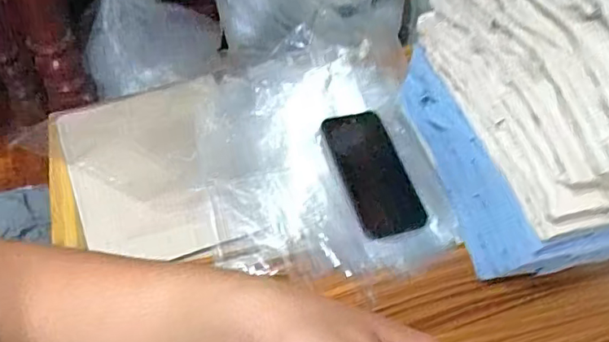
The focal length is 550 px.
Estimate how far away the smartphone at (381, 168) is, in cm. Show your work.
Edges: (349, 114), (400, 233)
Physical size across the line of sight ~ 15.7 cm
Size in pixels = sqrt((400 - 349)**2 + (233 - 114)**2) = 129 px
Depth = focal length * physical size / size in pixels = 550 * 15.7 / 129 = 66.9 cm
